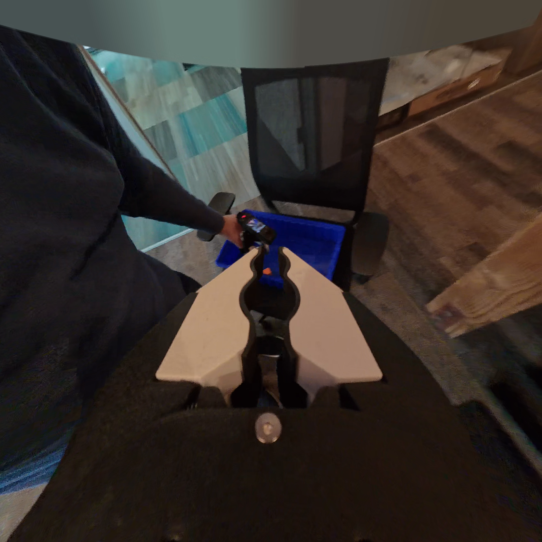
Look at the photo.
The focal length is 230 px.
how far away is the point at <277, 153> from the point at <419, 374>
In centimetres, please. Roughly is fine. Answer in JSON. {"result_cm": 95}
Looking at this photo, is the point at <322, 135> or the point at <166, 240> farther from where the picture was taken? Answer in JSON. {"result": "point at <166, 240>"}
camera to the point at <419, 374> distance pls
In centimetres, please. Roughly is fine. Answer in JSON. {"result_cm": 6}
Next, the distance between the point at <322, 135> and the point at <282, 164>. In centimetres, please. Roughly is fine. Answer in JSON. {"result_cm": 18}
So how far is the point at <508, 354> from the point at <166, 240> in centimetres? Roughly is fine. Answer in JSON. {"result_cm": 214}
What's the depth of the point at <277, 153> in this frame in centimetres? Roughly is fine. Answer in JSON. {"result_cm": 88}
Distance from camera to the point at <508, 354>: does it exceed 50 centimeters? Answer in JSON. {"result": true}
